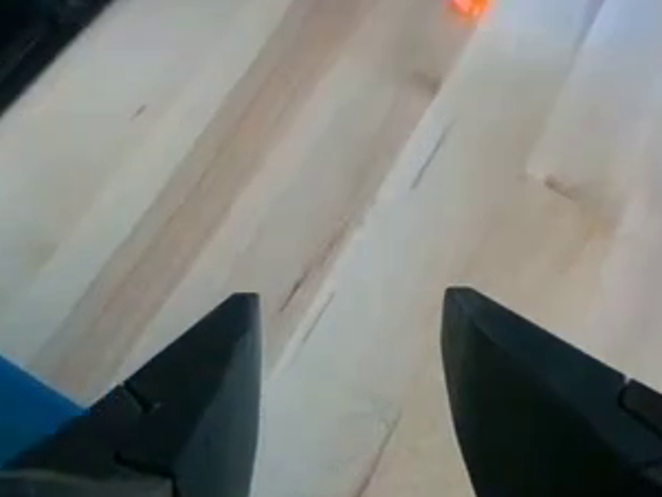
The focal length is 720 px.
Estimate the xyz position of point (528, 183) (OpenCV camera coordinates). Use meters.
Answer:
(0.080, -0.027, 0.294)

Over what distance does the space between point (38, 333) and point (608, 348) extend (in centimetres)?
20.4

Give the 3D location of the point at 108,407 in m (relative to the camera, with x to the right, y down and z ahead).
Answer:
(-0.022, 0.015, 0.069)

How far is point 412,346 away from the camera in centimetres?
25.9

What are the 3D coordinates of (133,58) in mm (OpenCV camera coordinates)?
(-83, -79, 292)

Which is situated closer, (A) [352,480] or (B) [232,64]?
(A) [352,480]

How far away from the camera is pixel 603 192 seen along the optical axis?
11.71 inches

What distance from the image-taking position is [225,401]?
7.7cm

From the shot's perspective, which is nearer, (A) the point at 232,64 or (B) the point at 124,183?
(B) the point at 124,183

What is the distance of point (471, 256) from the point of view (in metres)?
0.28

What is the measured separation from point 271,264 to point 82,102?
102 millimetres

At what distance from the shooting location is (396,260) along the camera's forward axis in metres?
0.27

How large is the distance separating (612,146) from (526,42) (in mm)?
61

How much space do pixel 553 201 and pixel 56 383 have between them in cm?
20.0

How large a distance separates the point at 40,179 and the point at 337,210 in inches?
4.45

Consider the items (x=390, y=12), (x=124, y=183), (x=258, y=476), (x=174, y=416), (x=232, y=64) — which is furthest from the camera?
(x=390, y=12)

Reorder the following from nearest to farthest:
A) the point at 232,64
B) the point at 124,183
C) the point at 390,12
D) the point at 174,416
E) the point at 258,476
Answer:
the point at 174,416 → the point at 258,476 → the point at 124,183 → the point at 232,64 → the point at 390,12

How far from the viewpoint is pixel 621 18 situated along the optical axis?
13.36 inches

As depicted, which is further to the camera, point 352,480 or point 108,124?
point 108,124

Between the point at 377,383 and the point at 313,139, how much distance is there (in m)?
0.10

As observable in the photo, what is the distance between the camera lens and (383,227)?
0.907ft

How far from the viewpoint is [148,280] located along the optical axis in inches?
10.01

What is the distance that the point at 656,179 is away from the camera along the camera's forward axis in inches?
11.96
